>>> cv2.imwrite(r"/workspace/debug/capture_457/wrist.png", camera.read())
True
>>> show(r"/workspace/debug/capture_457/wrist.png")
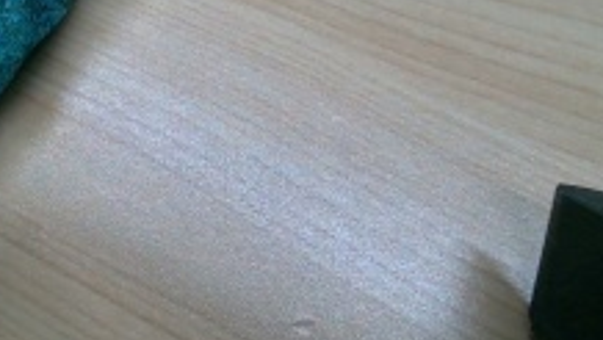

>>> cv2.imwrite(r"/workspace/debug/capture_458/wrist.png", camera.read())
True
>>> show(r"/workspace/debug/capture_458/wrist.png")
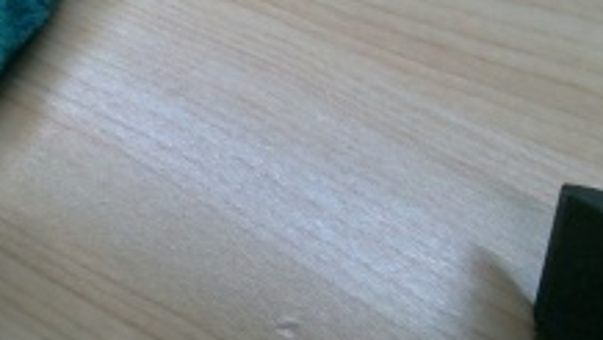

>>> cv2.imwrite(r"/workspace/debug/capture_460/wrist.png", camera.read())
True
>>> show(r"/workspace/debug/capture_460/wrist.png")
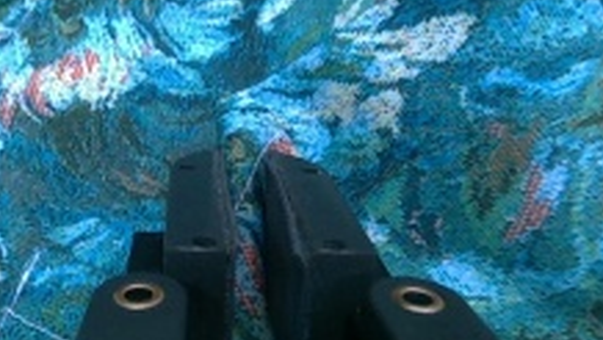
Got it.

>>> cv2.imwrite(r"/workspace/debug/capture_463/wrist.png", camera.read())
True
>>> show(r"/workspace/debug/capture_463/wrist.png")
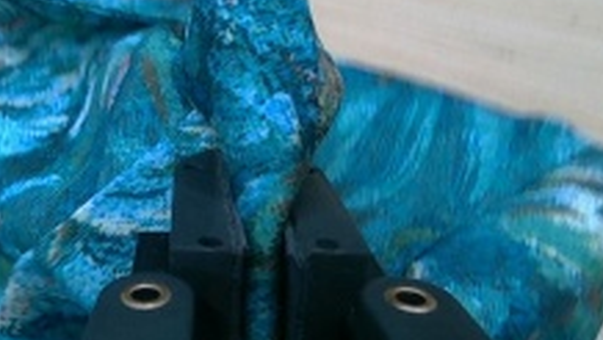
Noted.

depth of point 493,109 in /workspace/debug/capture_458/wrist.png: 12.1 centimetres.
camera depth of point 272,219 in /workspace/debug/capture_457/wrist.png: 10.4 centimetres.
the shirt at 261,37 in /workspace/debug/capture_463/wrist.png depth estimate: 10.0 centimetres.
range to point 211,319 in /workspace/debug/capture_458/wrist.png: 9.5 centimetres.
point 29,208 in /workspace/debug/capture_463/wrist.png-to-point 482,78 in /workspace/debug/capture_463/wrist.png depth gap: 7.8 centimetres.
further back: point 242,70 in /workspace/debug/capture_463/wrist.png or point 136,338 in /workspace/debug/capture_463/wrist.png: Point 242,70 in /workspace/debug/capture_463/wrist.png.
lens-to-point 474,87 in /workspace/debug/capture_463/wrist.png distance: 21.6 centimetres.
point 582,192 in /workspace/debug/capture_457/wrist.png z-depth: 8.7 centimetres.
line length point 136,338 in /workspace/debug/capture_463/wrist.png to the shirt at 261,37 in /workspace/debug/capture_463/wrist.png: 5.7 centimetres.
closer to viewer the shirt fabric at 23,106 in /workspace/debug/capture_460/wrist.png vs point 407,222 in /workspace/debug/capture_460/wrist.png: Point 407,222 in /workspace/debug/capture_460/wrist.png.
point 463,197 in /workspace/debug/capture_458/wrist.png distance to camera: 11.1 centimetres.
